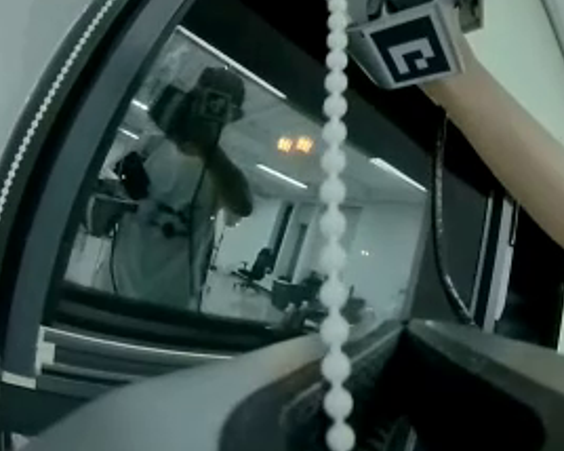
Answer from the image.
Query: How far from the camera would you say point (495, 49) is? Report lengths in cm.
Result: 54.7 centimetres.
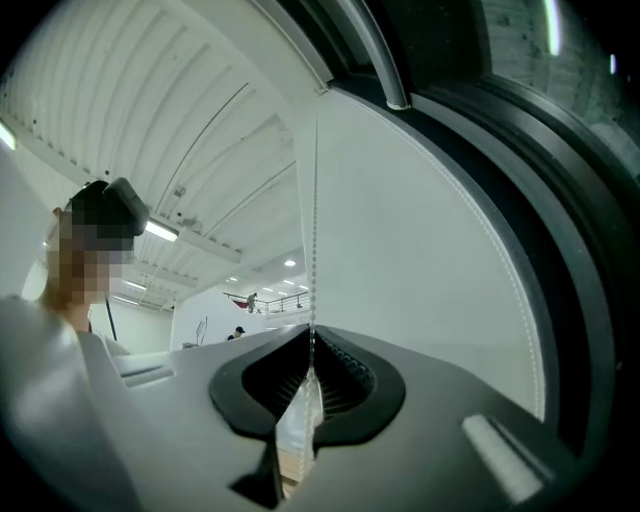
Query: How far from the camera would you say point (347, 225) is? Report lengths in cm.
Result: 21.7 centimetres.
